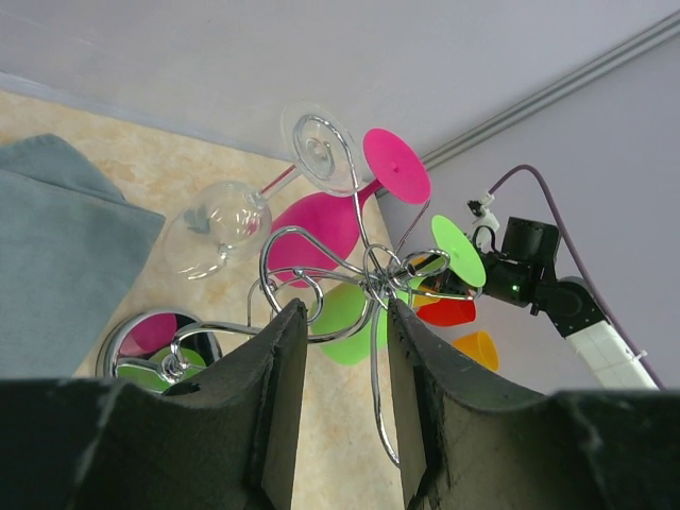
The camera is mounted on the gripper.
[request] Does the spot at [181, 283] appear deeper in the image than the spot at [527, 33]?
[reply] no
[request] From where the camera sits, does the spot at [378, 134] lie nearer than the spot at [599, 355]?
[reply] yes
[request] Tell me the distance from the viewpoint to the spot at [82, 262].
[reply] about 16.8 inches
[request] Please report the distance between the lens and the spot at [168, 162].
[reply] about 23.3 inches
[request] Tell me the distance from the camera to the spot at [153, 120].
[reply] about 23.3 inches
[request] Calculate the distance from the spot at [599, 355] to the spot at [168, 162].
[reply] about 24.9 inches
